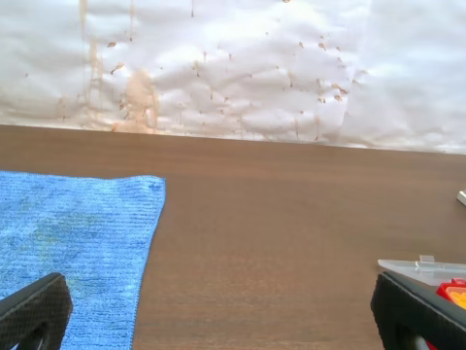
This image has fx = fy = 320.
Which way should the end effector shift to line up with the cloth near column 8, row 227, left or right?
Left.
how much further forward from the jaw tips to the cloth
204 millimeters.
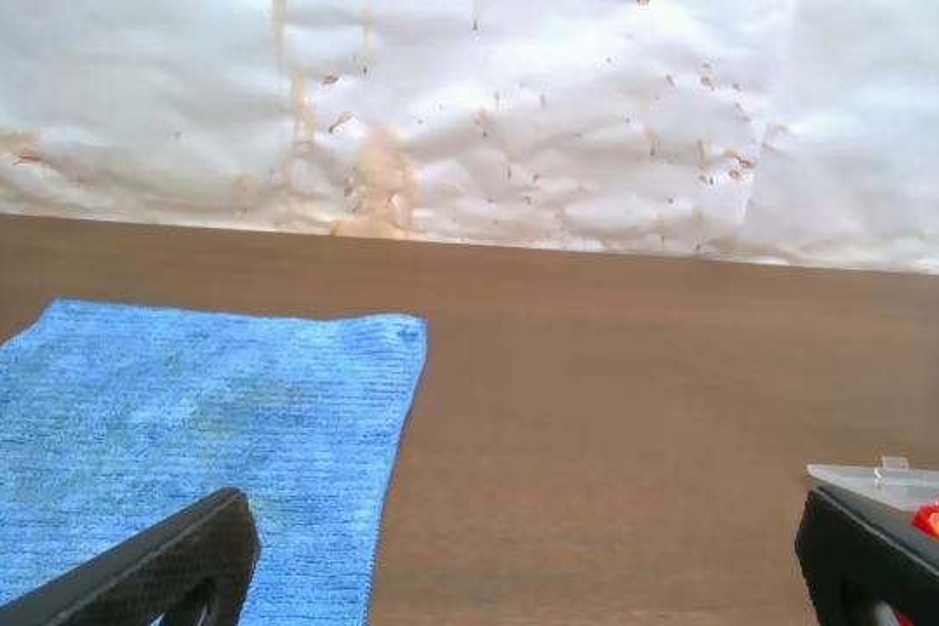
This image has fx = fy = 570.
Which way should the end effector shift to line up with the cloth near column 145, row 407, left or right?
Left.
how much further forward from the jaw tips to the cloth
204 millimeters.
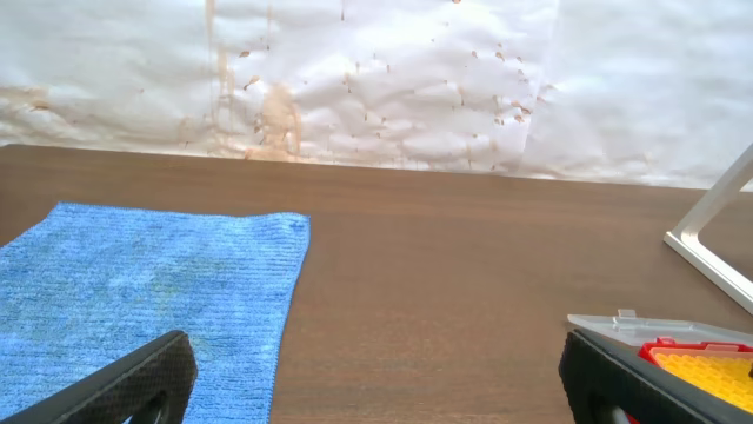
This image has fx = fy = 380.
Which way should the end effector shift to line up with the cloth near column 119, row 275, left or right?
Left.
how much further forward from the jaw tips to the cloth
206 millimeters.
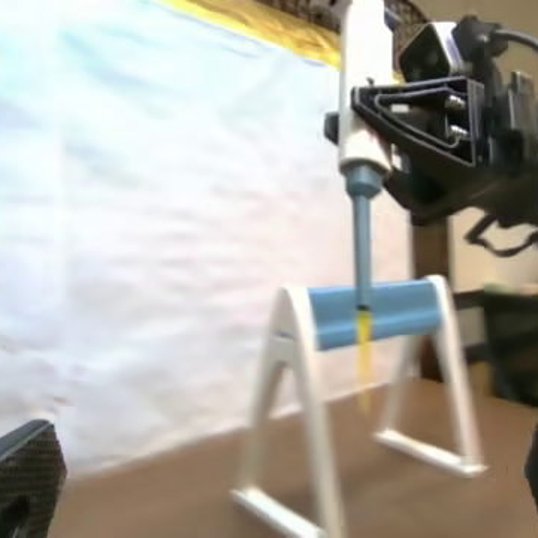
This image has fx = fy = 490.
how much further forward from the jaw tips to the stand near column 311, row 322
366 millimeters.
